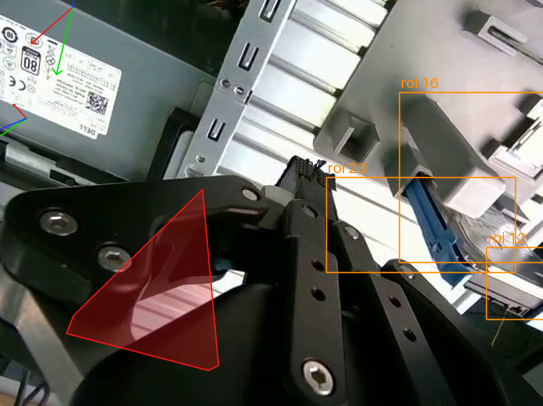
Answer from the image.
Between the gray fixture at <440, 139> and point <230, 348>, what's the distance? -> 0.254 m.
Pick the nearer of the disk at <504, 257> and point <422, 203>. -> The disk at <504, 257>.
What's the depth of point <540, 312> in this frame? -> 0.258 m.
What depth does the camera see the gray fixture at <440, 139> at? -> 0.278 m.
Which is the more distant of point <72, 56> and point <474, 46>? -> Point <474, 46>.
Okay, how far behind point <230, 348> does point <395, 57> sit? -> 0.252 m.
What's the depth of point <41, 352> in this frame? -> 0.070 m.
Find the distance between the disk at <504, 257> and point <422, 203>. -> 0.071 m.
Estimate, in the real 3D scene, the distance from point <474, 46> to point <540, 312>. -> 0.209 m.
